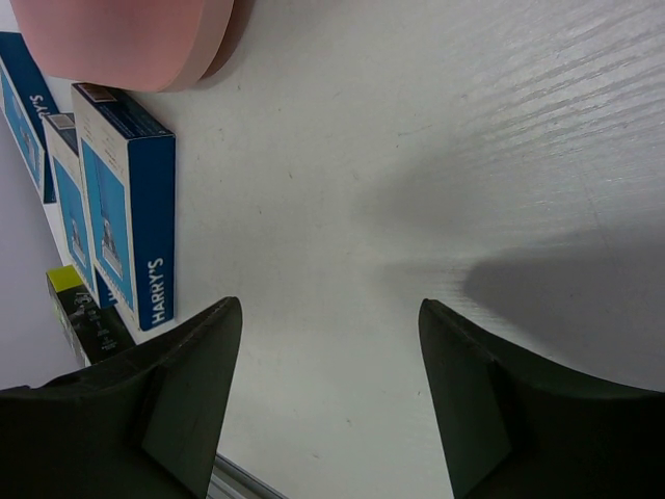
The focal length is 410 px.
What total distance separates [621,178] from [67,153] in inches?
17.45

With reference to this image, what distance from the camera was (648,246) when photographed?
10.8 cm

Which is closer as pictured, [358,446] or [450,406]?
[450,406]

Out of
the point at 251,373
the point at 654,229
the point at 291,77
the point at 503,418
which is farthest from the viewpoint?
the point at 251,373

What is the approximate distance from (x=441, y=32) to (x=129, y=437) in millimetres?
140

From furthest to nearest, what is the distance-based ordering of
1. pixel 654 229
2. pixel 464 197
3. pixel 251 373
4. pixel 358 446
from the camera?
1. pixel 251 373
2. pixel 358 446
3. pixel 464 197
4. pixel 654 229

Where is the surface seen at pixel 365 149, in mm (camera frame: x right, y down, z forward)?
(14, -41, 169)

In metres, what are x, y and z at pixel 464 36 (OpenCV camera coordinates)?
(0.042, -0.066, 0.127)

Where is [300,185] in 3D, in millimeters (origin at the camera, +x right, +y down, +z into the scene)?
(-15, -31, 205)

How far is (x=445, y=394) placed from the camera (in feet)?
0.38

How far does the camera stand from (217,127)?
0.25m

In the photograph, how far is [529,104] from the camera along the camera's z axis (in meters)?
0.12

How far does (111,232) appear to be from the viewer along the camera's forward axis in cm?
35.4

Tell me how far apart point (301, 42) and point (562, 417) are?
172 mm

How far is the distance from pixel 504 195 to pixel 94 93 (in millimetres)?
318

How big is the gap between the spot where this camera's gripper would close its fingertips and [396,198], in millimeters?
51

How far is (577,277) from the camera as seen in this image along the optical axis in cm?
12.3

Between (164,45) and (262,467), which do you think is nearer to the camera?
(164,45)

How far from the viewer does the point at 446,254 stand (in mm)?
154

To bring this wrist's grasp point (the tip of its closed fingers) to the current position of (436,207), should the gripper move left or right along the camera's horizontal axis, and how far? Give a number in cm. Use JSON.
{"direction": "right", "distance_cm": 4.2}

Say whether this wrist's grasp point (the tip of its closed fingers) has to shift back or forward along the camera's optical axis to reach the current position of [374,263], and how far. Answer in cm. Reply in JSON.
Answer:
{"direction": "forward", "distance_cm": 3.3}

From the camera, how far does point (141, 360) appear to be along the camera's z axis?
0.09 metres

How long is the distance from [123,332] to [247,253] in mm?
365

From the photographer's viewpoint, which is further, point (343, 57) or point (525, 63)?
point (343, 57)

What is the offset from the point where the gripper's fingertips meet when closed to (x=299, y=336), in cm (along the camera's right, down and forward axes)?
(-1.5, 3.3, 9.3)

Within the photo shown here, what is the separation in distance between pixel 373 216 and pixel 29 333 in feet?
2.72

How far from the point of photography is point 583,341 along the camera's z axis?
0.13 m
